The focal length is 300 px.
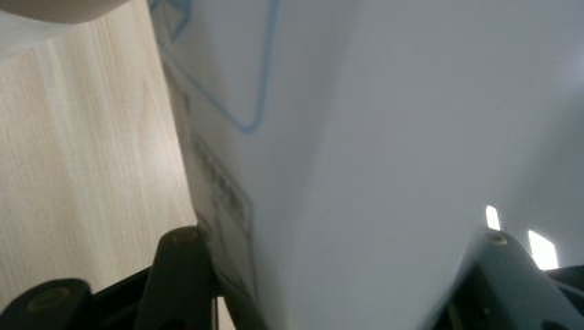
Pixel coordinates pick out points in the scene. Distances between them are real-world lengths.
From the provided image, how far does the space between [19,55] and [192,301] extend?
15.0cm

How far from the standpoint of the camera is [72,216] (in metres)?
0.14

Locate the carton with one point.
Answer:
(384, 138)

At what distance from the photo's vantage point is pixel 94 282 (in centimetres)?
14.1

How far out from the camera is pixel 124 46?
19.6 cm

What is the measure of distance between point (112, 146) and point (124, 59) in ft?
0.21

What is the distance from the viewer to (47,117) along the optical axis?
0.453ft

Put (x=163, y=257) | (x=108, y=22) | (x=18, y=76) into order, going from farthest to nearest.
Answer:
(x=108, y=22) → (x=18, y=76) → (x=163, y=257)

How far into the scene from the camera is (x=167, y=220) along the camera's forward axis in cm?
19.7

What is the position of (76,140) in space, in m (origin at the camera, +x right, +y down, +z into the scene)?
(-0.108, -0.012, 0.149)

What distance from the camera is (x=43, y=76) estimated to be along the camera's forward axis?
0.14 m

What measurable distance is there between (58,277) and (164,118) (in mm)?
122

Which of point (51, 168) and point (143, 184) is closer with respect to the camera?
point (51, 168)

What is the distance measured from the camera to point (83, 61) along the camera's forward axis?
0.16 metres

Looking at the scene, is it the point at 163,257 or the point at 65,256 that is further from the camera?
the point at 65,256

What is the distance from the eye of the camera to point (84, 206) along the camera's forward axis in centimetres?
14.5

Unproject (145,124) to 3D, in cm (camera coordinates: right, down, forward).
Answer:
(-9.7, -2.7, 19.8)
